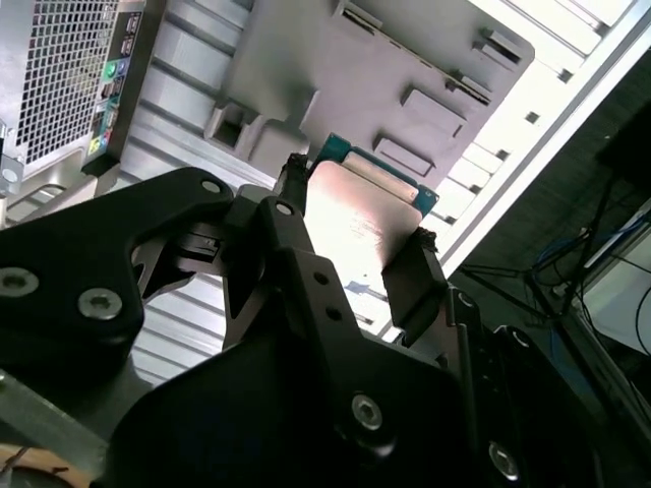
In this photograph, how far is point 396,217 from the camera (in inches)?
5.72

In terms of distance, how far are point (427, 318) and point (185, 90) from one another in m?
0.33

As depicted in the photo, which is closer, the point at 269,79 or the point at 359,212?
the point at 359,212

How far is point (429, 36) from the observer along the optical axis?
0.32 meters

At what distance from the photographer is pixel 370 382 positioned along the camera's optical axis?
6.7 centimetres

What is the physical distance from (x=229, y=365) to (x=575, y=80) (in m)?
0.39

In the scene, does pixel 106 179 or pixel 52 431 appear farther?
pixel 106 179

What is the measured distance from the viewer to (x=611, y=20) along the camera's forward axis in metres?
0.32

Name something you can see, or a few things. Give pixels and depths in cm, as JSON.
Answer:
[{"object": "cpu", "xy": [356, 218], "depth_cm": 14.5}]

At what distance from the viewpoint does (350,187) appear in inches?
5.59

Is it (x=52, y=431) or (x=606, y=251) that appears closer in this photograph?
(x=52, y=431)

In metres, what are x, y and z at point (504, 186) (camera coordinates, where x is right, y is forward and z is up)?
(0.175, 0.391, 0.054)

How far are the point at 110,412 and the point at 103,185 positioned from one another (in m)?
0.36

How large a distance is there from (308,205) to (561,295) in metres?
1.52

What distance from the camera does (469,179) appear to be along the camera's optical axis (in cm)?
39.0

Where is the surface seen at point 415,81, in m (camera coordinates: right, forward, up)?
(0.078, 0.341, 0.136)

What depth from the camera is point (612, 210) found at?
1.27 meters

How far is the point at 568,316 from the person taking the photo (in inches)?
42.54
